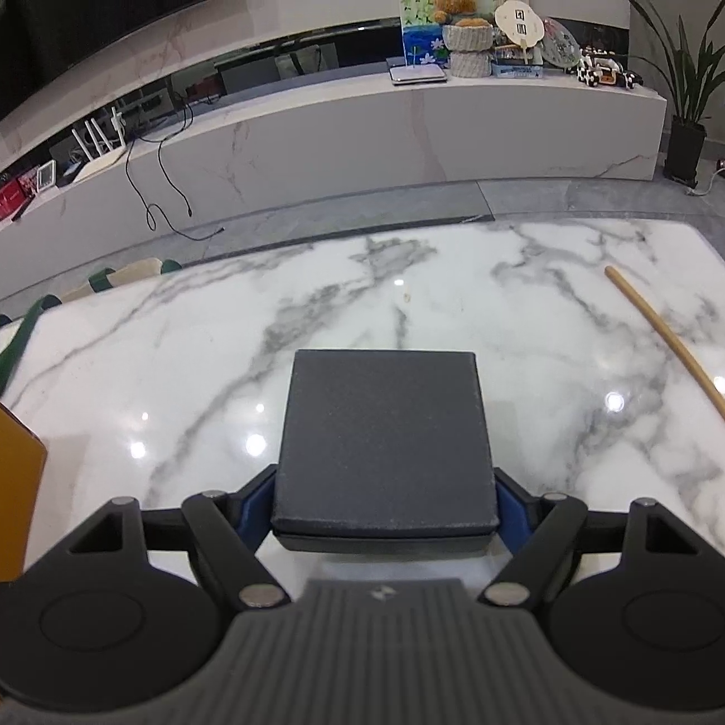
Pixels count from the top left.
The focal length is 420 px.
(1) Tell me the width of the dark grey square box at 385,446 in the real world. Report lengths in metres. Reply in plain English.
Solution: In reality, the dark grey square box at 385,446 is 0.064 m wide.
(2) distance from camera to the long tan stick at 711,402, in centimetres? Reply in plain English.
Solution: From where the picture was taken, the long tan stick at 711,402 is about 18.2 cm away.
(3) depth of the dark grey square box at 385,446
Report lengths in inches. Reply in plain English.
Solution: The estimated depth of the dark grey square box at 385,446 from the camera is 4.9 in.
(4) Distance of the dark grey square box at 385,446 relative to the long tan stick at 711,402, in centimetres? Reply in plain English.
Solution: The distance separating the long tan stick at 711,402 and the dark grey square box at 385,446 is roughly 19.3 cm.
